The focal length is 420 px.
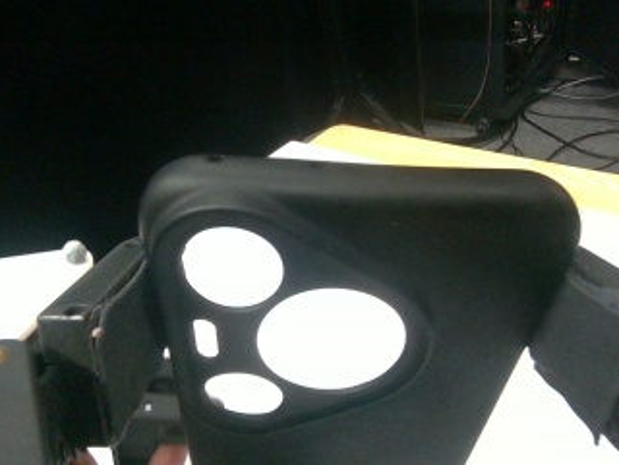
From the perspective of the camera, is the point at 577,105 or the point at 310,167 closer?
the point at 310,167

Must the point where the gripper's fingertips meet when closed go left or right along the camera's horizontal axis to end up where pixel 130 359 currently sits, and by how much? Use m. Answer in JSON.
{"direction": "left", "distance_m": 0.039}

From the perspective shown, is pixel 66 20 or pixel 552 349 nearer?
pixel 552 349

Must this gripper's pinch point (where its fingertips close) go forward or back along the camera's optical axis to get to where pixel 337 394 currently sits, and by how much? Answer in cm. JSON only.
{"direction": "back", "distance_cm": 2.7}

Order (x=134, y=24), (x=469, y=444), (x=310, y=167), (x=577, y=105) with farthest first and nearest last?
(x=577, y=105) → (x=134, y=24) → (x=469, y=444) → (x=310, y=167)

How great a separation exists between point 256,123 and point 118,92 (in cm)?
49.0

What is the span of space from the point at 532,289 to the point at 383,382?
0.03m

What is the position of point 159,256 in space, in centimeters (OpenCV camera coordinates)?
(-2.6, 0.4, 7.3)

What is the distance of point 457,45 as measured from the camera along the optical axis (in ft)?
4.56

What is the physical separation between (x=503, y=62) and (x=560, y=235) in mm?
1646

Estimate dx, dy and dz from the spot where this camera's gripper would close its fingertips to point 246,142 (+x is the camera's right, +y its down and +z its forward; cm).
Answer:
(-21.3, -30.2, 126.7)

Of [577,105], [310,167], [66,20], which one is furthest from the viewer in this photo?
[577,105]

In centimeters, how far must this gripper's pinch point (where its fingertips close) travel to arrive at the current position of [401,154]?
48.9

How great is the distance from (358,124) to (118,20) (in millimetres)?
939

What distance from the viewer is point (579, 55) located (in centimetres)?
175.6

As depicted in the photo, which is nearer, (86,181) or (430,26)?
(86,181)

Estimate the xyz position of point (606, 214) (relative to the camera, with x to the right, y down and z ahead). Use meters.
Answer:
(0.271, -0.017, 0.387)

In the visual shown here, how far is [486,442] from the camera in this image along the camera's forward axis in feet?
0.85

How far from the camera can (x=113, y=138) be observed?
3.277 ft

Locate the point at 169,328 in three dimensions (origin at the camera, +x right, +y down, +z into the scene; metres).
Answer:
(-0.028, 0.019, 0.082)

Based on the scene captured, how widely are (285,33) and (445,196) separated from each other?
1477 millimetres

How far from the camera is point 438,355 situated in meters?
0.08

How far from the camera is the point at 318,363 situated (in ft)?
0.27

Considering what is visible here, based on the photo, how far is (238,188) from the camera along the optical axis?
0.225ft

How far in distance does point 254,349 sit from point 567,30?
217.6 cm

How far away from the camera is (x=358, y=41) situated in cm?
146.7

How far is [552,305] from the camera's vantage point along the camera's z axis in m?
0.08
